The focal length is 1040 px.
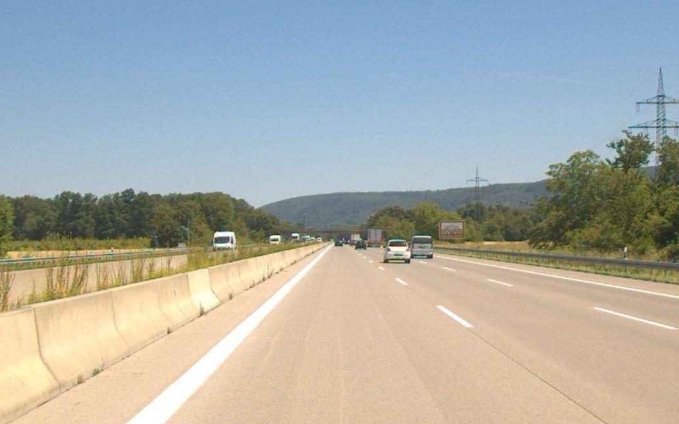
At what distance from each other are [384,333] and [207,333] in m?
2.87

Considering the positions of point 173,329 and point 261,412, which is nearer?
point 261,412

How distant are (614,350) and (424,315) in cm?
644

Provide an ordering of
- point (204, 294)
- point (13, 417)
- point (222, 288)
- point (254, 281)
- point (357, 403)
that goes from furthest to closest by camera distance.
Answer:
1. point (254, 281)
2. point (222, 288)
3. point (204, 294)
4. point (357, 403)
5. point (13, 417)

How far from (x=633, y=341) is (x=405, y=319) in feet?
16.7

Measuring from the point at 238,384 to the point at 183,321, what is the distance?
7.34 m

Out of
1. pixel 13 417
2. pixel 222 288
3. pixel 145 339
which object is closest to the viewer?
pixel 13 417

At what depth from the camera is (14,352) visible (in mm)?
9379

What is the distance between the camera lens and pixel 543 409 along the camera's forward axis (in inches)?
371

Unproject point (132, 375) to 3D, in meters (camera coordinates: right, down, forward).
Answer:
(-2.29, 1.73, 11.54)

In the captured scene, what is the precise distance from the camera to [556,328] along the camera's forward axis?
18.0 meters

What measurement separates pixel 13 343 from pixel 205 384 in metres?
2.19

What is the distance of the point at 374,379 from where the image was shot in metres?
11.3

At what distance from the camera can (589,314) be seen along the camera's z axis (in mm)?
21572

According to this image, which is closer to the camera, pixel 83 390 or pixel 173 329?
pixel 83 390

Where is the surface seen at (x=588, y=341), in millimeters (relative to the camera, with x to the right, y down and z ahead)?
(3806, 1891, 15841)

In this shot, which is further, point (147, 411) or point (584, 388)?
point (584, 388)

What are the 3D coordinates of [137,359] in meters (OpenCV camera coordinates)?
(-2.51, 1.76, 13.01)

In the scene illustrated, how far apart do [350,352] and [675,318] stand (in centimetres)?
904

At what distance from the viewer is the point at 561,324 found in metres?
18.9

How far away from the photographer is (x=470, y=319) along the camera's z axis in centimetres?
1969

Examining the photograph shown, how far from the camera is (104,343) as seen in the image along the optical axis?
41.3 ft

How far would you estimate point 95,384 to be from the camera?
35.7 feet
